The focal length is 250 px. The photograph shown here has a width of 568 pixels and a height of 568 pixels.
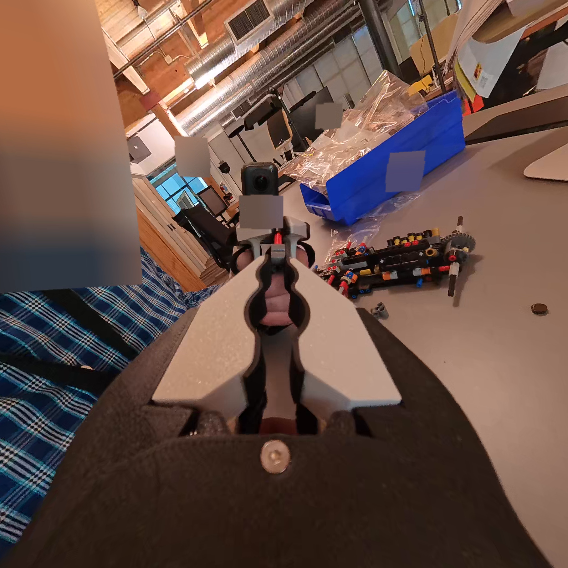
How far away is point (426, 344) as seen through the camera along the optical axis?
21.1 centimetres

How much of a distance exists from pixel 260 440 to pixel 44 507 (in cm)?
4.0

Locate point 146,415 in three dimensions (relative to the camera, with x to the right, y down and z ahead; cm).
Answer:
(-3.3, 3.1, 5.9)

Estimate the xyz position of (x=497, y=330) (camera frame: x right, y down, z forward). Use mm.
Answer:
(155, 34, 188)

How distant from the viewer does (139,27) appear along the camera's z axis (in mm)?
3375

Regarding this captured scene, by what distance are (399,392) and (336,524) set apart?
0.114 ft

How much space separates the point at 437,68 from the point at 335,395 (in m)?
2.639

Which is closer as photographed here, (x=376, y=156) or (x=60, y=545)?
(x=60, y=545)

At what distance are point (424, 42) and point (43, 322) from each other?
2732mm

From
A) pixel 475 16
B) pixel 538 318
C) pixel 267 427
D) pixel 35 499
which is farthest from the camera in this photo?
pixel 475 16

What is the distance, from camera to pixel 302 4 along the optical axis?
3.912m

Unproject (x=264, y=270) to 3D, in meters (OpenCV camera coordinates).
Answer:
(-0.010, -0.006, 0.119)

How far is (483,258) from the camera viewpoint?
250 mm

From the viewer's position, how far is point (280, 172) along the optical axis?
1880 mm

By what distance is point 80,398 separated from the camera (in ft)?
0.622

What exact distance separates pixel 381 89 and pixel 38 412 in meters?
0.697

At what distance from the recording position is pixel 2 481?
0.139 meters

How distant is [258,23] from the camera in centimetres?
368.0

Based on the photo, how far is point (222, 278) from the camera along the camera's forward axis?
12.493ft

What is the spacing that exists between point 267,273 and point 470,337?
172 mm

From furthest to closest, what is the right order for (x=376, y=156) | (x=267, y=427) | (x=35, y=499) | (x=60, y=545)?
(x=376, y=156)
(x=267, y=427)
(x=35, y=499)
(x=60, y=545)

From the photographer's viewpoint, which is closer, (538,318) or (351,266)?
(538,318)

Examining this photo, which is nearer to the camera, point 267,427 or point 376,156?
point 267,427
